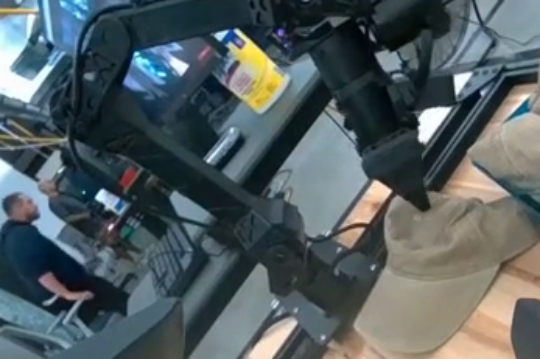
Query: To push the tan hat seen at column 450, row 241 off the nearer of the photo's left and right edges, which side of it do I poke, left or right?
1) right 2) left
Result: 2)
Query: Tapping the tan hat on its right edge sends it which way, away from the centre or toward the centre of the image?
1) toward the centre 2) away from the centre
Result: 1)
